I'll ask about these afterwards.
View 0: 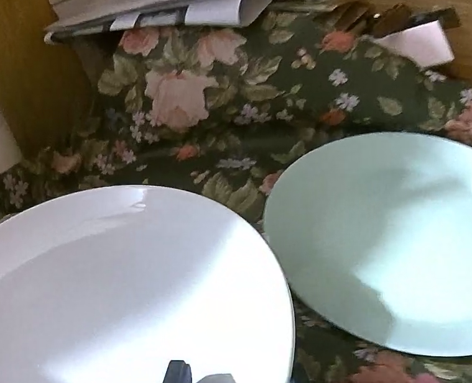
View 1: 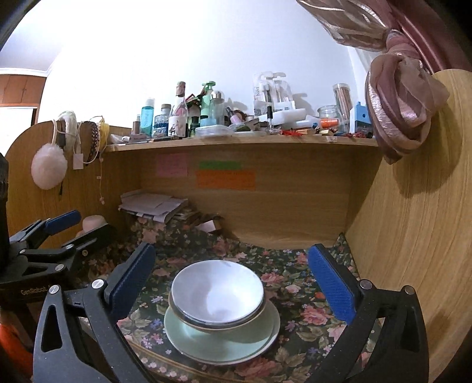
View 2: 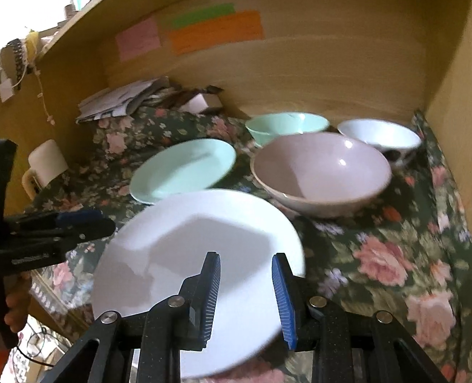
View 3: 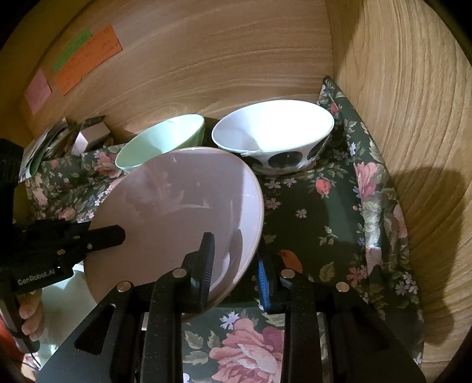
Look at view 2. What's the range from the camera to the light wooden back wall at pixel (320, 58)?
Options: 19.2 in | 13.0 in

13.0 in

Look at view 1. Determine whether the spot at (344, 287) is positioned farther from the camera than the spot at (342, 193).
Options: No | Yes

No

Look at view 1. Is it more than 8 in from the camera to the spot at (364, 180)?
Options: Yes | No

Yes

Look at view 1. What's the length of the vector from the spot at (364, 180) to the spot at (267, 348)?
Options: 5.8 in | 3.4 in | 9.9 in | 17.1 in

17.1 in

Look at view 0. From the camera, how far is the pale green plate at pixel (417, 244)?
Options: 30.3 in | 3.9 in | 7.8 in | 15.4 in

7.8 in

